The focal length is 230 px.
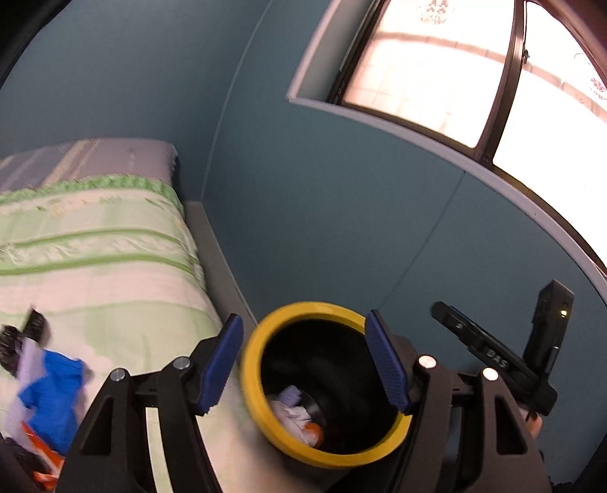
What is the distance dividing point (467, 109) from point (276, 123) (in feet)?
2.15

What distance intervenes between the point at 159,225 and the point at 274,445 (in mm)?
455

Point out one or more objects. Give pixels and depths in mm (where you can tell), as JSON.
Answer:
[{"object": "bin", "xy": [294, 408], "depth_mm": 414}, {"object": "window", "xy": [455, 68]}]

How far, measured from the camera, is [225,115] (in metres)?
1.22

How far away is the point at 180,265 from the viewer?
0.38 m

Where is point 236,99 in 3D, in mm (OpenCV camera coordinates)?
(-380, -912, 1079)

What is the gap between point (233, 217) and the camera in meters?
1.10

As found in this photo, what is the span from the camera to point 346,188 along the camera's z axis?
53.7 centimetres

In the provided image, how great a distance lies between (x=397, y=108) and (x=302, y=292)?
25.76 inches

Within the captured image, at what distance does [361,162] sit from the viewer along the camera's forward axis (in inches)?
19.38

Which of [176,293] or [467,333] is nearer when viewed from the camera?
[467,333]

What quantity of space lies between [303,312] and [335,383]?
0.683ft

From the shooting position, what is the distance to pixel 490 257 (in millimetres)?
291

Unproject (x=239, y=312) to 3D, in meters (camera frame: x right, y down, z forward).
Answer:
(-0.278, 0.242, 0.975)

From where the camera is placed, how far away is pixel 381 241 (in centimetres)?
47.1

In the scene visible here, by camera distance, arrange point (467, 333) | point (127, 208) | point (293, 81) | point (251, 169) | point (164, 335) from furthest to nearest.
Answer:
point (251, 169) → point (293, 81) → point (127, 208) → point (164, 335) → point (467, 333)

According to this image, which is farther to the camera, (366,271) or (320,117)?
(320,117)

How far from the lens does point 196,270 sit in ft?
1.56
